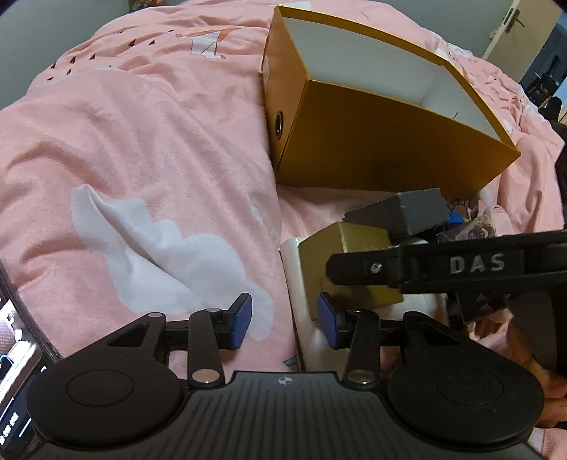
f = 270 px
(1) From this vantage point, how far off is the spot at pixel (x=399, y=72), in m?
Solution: 0.349
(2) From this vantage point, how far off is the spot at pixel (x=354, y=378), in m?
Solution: 0.059
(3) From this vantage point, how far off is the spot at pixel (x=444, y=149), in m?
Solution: 0.229
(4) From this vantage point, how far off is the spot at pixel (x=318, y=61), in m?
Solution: 0.334
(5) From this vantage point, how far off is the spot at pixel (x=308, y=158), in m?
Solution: 0.232
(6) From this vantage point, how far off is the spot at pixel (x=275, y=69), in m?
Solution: 0.240
